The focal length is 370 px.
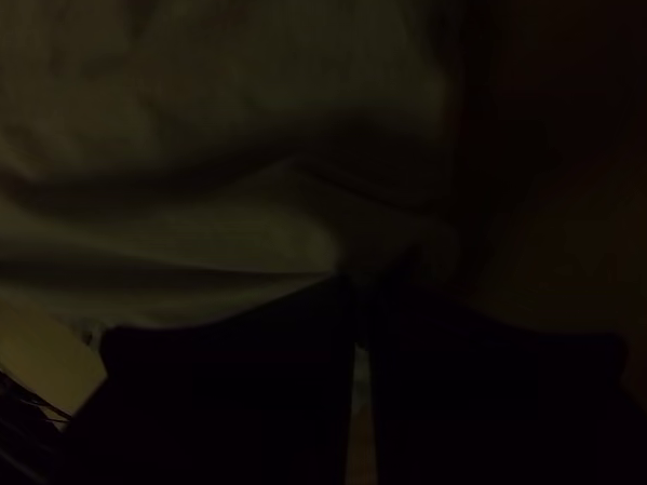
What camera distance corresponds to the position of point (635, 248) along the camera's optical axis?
4.19 inches

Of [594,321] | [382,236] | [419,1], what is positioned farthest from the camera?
[594,321]

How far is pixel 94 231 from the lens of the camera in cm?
13.4

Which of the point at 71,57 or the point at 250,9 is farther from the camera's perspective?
the point at 71,57

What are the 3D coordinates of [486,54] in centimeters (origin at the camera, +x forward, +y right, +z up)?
(9.1, 4.7, 5.4)

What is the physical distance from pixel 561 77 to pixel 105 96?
0.502 feet

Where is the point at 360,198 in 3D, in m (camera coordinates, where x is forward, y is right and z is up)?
(0.099, 0.010, 0.012)

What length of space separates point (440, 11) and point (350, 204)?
2.17 inches

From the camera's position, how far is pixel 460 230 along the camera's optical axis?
4.48 inches

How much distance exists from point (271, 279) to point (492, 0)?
4.34 inches

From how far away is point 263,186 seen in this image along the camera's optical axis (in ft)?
0.34

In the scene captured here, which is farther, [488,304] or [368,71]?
[488,304]

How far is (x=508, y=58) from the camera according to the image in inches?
3.53

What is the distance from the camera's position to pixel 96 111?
0.11 m

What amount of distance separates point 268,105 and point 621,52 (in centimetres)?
11.3

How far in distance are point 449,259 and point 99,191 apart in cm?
13.2

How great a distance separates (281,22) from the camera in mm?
82

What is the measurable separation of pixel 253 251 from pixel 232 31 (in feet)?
0.22

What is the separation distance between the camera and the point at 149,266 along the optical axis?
13.2cm

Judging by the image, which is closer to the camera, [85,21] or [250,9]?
[250,9]

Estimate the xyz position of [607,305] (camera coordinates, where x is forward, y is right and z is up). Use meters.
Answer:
(0.121, 0.116, -0.032)

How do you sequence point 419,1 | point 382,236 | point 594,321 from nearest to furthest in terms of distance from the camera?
point 419,1 < point 382,236 < point 594,321

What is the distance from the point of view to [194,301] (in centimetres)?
13.0
